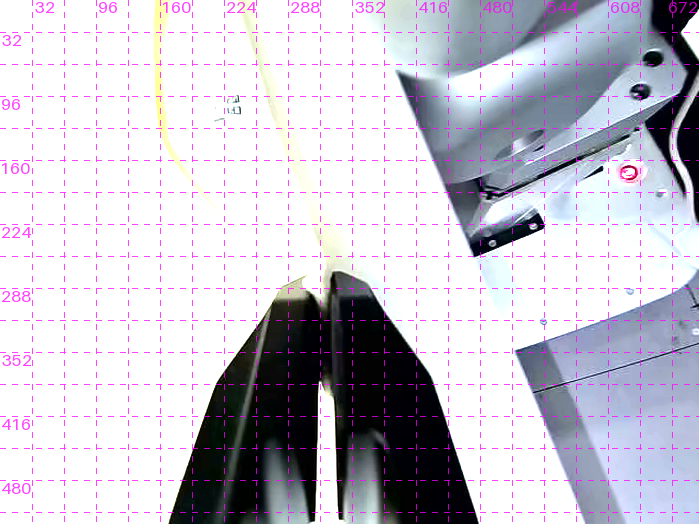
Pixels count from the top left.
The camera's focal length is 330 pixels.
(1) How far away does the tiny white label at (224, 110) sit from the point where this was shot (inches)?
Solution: Around 4.9 in
